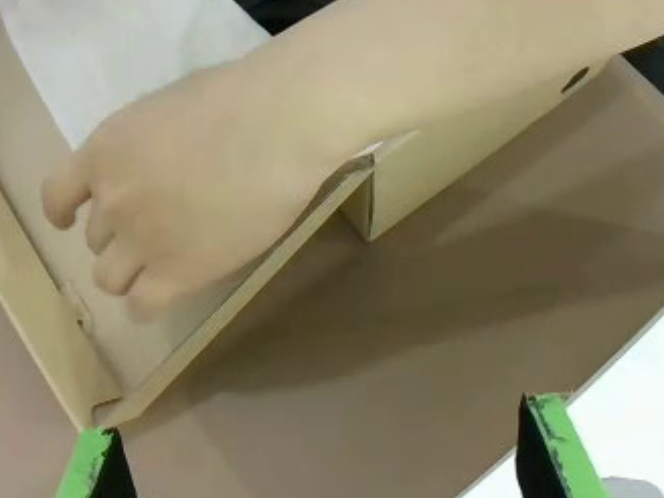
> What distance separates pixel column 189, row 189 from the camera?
around 11.1 in
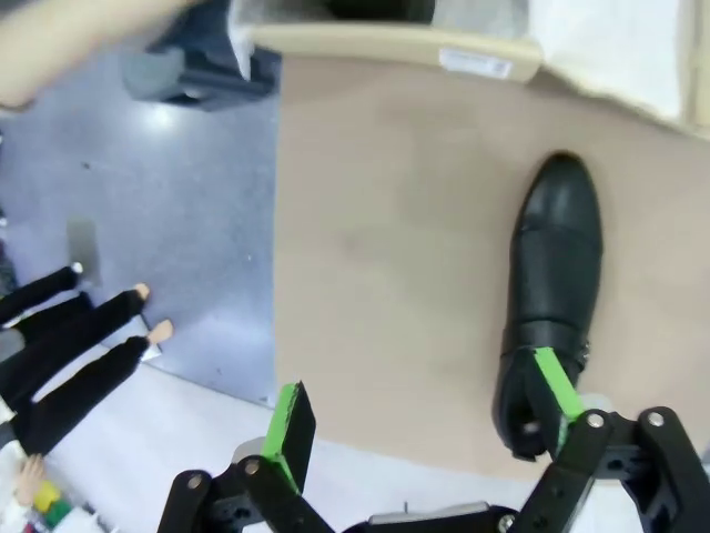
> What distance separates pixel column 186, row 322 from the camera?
around 69.5 in
